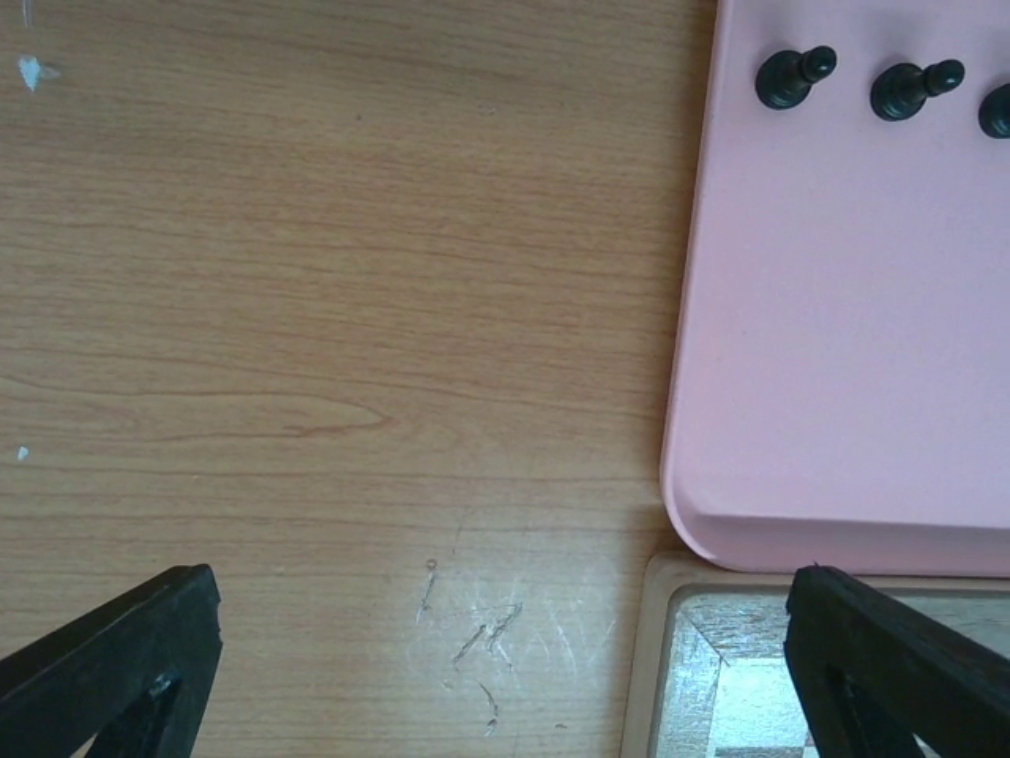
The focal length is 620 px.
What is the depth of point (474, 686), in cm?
21.2
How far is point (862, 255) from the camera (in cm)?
19.3
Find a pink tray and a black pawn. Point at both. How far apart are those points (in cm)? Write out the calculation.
Pink tray: pixel (840, 417), depth ≈ 20.3 cm
Black pawn: pixel (786, 78), depth ≈ 17.2 cm
Offset across the image ≈ 10.2 cm
Depth offset = 20.3 - 17.2 = 3.1 cm
Total distance = sqrt(offset across the image^2 + depth offset^2) = sqrt(10.2^2 + 3.1^2) = 10.7 cm
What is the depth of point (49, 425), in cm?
18.2
